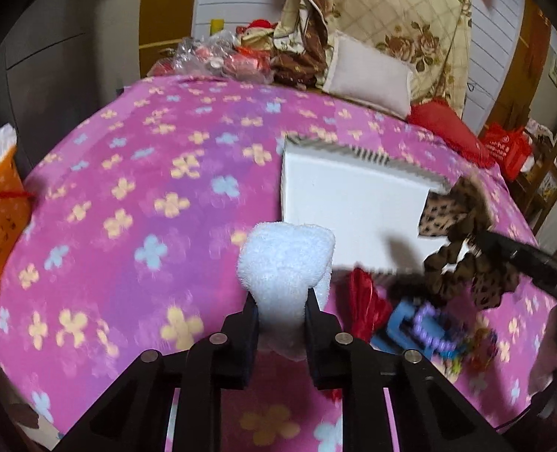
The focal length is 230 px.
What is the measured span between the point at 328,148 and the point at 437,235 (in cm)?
22.4

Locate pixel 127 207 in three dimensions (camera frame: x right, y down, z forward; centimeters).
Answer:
(-19.2, -2.6, 24.5)

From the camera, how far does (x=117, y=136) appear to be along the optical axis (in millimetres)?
353

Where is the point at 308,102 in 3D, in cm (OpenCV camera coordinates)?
(8.4, -35.1, 57.5)

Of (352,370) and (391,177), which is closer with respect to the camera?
(352,370)

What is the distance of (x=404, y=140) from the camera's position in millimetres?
502

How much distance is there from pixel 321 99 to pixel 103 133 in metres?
0.601

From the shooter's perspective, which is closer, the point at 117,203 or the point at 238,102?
the point at 117,203

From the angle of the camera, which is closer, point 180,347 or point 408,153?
point 180,347

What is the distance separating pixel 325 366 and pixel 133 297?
7.48 inches

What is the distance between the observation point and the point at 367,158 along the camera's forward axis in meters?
0.353

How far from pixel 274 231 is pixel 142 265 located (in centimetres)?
16.0

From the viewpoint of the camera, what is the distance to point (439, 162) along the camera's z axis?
19.52 inches

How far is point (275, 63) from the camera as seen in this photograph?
74.3 centimetres

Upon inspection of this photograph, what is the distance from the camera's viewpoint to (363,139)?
44.1cm

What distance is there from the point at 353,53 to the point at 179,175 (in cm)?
95.9

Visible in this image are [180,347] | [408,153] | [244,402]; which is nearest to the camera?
[244,402]

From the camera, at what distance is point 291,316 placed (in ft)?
0.327

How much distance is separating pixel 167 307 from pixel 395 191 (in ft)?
1.188

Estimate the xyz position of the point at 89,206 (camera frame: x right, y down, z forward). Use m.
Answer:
(-0.260, -0.031, 0.235)

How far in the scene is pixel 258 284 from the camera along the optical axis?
0.105 meters

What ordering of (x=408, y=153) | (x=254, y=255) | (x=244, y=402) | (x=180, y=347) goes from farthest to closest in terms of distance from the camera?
(x=408, y=153) → (x=180, y=347) → (x=244, y=402) → (x=254, y=255)

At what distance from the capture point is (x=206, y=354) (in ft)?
0.222
